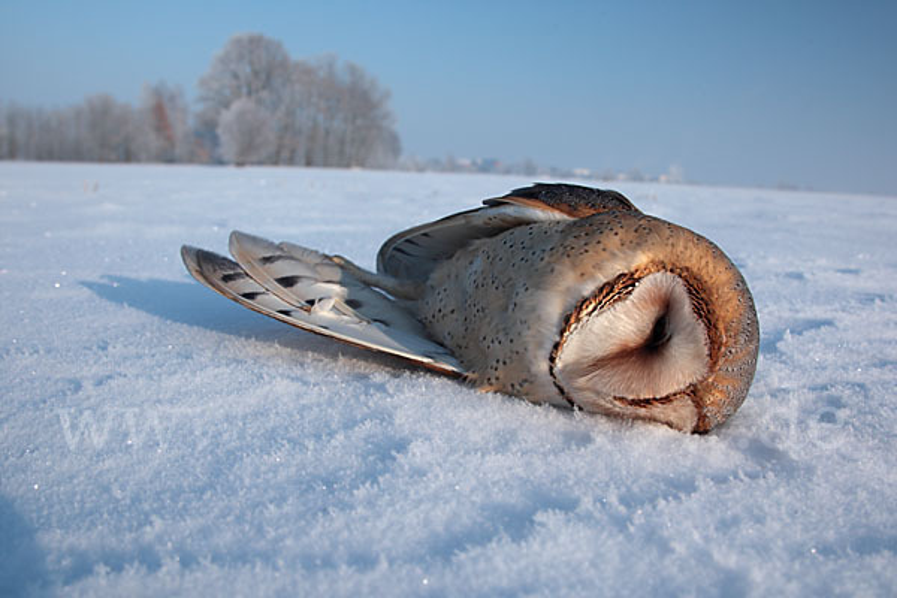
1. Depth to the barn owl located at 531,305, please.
14.5 in
